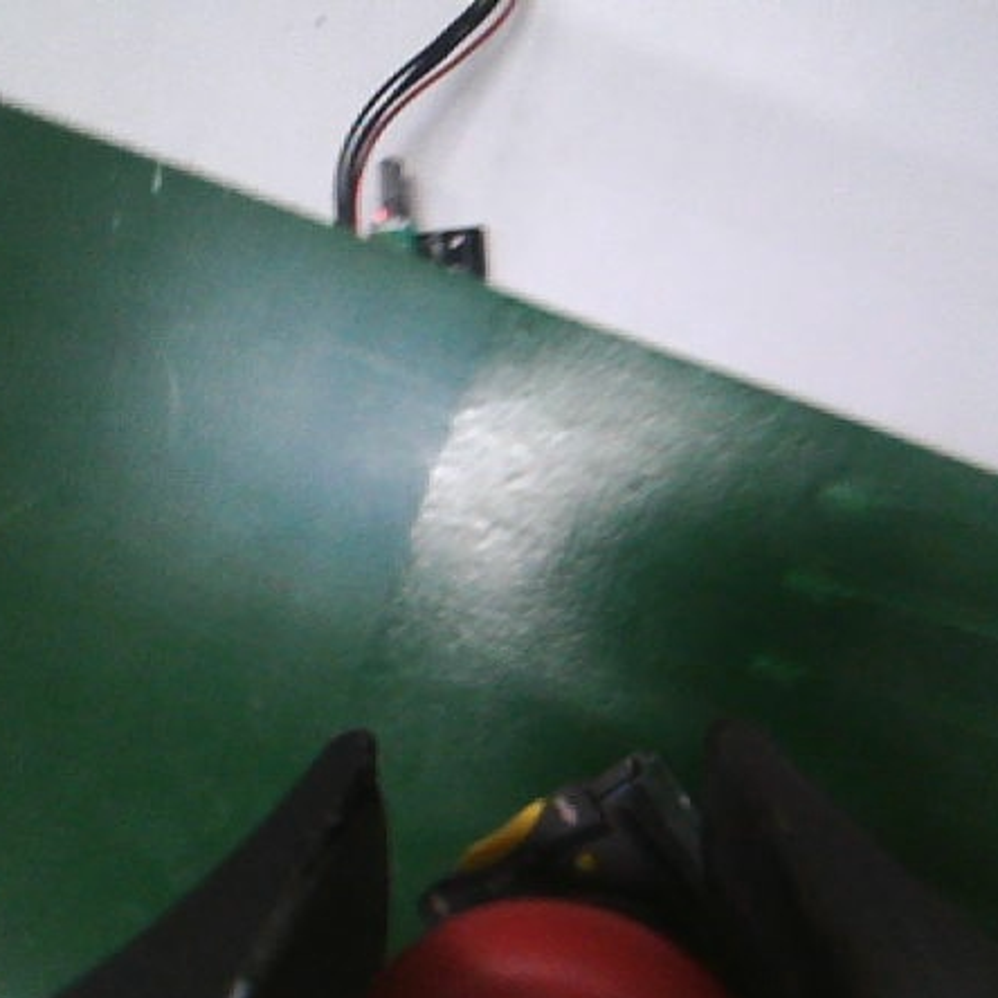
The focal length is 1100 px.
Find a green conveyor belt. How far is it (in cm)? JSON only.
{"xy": [210, 484], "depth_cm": 19.6}
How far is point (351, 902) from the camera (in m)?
0.094
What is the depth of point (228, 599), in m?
0.195
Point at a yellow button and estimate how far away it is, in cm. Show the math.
Pixel: (509, 837)
Endpoints: (460, 870), (543, 812)
Apparent size = √((543 − 460)² + (870 − 812)²) = 101 px
Physical size ≈ 1.2 cm
Distance = focal length × physical size / apparent size = 1100 × 1.2 / 101 = 13.1 cm
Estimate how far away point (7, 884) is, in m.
0.199
